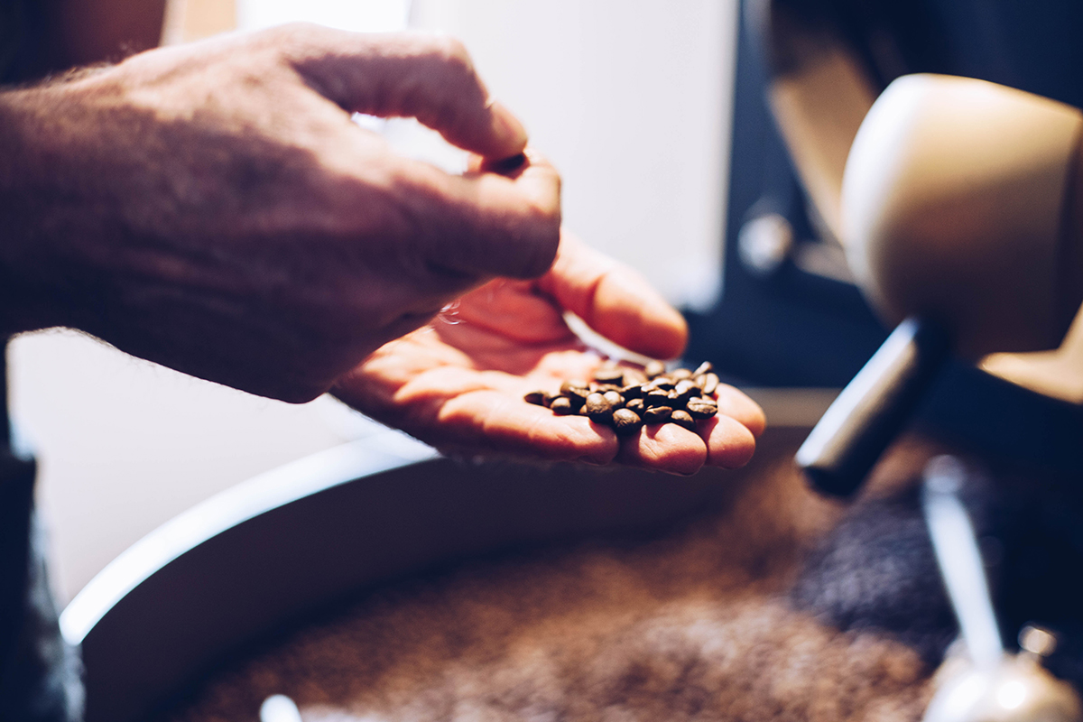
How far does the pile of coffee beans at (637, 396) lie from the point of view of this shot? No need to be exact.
0.30 m
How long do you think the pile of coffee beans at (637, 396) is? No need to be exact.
0.06 m
